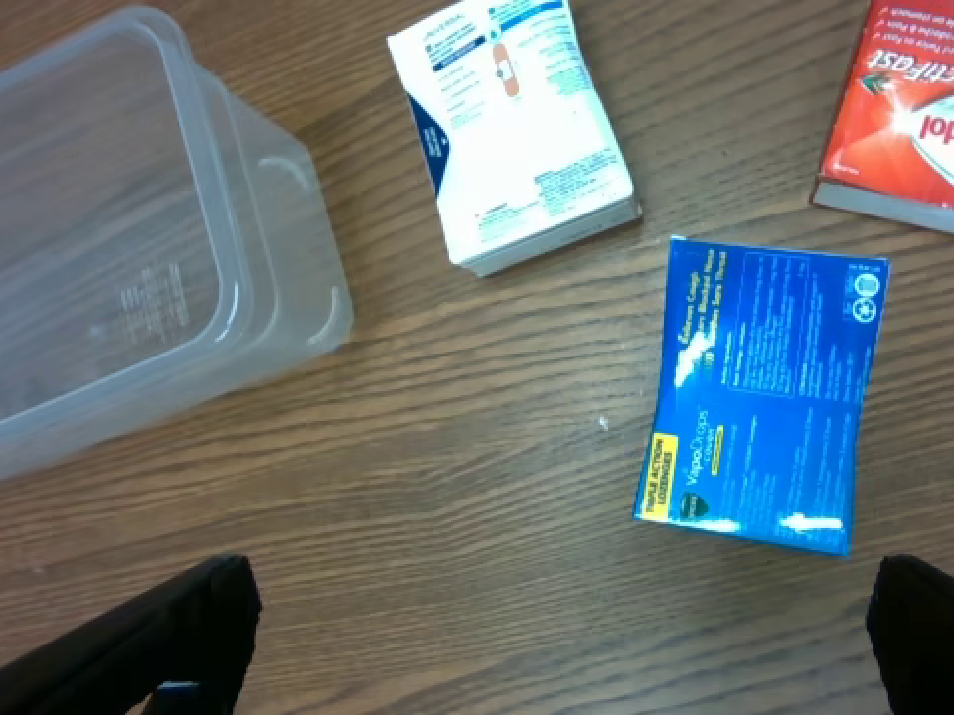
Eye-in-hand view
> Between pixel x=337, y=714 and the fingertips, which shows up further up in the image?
The fingertips are further up in the image.
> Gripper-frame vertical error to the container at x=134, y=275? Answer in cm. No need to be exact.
The gripper's vertical error to the container at x=134, y=275, expressed in its own frame, is 3cm down.
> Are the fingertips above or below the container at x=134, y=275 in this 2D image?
In the 2D image, the fingertips are below the container at x=134, y=275.
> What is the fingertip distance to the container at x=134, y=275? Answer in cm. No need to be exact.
Straight-line range from the fingertips to the container at x=134, y=275: 35cm.
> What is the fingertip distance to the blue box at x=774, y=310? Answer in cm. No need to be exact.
Straight-line range from the fingertips to the blue box at x=774, y=310: 18cm.
